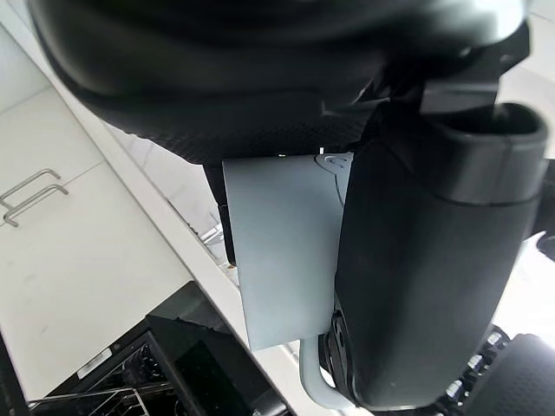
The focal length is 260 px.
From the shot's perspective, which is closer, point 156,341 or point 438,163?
point 438,163

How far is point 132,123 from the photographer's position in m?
0.06

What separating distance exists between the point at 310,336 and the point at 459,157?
0.07 m

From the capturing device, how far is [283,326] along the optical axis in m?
0.08

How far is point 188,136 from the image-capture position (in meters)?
0.06

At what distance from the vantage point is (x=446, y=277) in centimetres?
5.1

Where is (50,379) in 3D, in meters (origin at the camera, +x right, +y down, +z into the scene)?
(-0.383, 0.257, 0.410)

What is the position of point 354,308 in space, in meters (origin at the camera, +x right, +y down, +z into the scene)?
(0.017, 0.024, 0.070)

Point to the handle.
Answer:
(314, 390)

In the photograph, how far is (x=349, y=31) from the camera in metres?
0.04

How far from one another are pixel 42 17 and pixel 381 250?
0.256ft

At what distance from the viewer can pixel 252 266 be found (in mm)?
77

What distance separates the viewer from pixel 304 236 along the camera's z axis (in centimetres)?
8.0

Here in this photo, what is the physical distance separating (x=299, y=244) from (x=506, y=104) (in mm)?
56

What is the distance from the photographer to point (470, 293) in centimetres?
5.2

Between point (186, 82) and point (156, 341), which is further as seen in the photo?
point (156, 341)

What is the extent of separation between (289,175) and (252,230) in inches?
0.83
